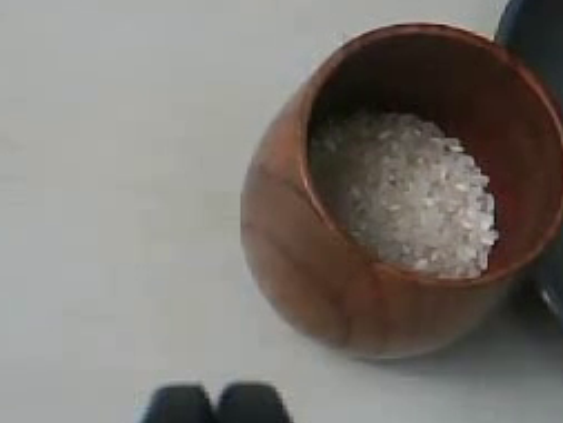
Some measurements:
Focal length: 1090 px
### how wide the bowl at (370, 306) is?
~9cm

### Tell me how far into the scene the bowl at (370, 306) sits, measured from the camera.
~25cm

